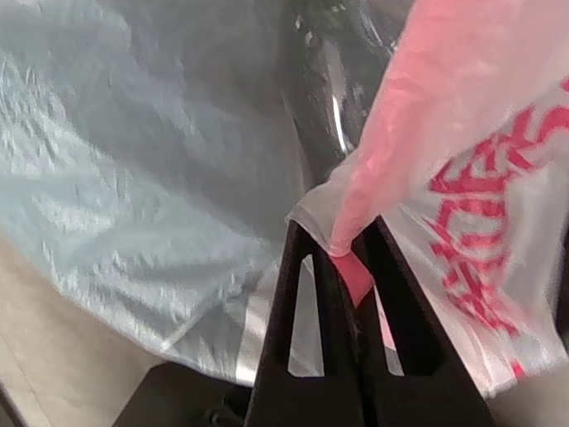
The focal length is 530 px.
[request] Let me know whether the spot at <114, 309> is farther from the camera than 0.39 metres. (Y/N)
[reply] N
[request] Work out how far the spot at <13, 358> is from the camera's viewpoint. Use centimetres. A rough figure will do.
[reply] around 81 centimetres
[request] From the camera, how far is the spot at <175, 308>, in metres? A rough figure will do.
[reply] around 0.20 metres
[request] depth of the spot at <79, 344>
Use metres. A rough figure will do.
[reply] around 0.74 metres
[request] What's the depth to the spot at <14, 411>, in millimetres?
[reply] around 922 millimetres
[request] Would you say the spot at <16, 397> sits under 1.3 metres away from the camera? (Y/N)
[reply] Y
